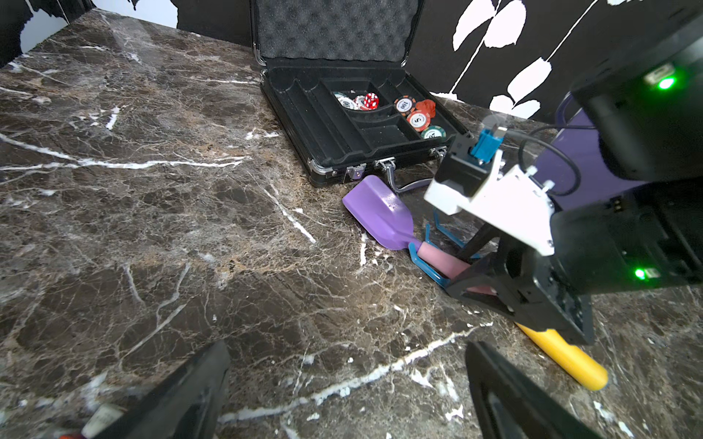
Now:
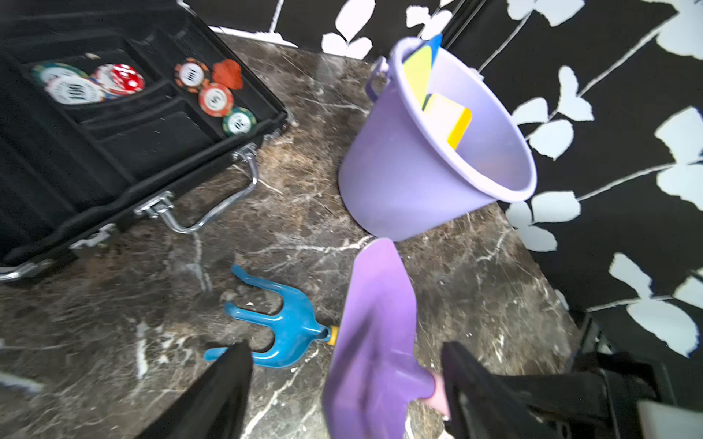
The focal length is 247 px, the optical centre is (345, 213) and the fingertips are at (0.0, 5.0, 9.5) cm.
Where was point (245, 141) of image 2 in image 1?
[439, 144]
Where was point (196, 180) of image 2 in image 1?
[404, 161]
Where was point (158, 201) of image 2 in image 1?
[388, 160]
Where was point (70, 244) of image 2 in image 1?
[347, 166]
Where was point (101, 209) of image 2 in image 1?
[363, 153]
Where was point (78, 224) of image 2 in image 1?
[353, 156]
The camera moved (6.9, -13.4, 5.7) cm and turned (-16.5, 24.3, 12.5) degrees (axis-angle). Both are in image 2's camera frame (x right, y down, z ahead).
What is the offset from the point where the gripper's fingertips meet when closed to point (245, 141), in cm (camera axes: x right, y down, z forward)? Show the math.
Same point in image 1: (439, 144)
Lens distortion: small
Corrected for the turn = (439, 144) rotated by (16.5, -24.3, -12.5) degrees = (309, 55)
Parallax in y = 55 - 141 = -86 px
Pixels from centre = 55 - 213 = -158 px
Depth = (focal length * move down - pixels from centre * move ahead) / parallax = (247 * (-13.4) - (-158) * 5.7) / (-86) = (-3309.8 - (-900.6)) / (-86) = -2409.2 / (-86) = 28.0 cm
Right of the camera: about -11.3 cm
Down from the camera: about -7.6 cm
Offset = (right, down, depth) - fingertips = (-11.3, -7.6, 28.0) - (0.0, 5.0, 9.5) = (-11.3, -12.6, 18.5) cm
Between the fingers? no
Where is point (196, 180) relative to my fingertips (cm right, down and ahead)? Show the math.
Same point in image 1: (404, 161)
Lens distortion: small
Corrected for the turn = (404, 161) rotated by (16.5, -24.3, -12.5) degrees = (275, 78)
Parallax in y = 78 - 180 = -102 px
Pixels from centre = 78 - 213 = -135 px
Depth = (focal length * move down - pixels from centre * move ahead) / parallax = (247 * (-13.4) - (-135) * 5.7) / (-102) = (-3309.8 - (-769.5)) / (-102) = -2540.3 / (-102) = 24.9 cm
Right of the camera: about -15.1 cm
Down from the camera: about -3.1 cm
Offset = (right, down, depth) - fingertips = (-15.1, -3.1, 24.9) - (0.0, 5.0, 9.5) = (-15.1, -8.1, 15.4) cm
Between the fingers? no
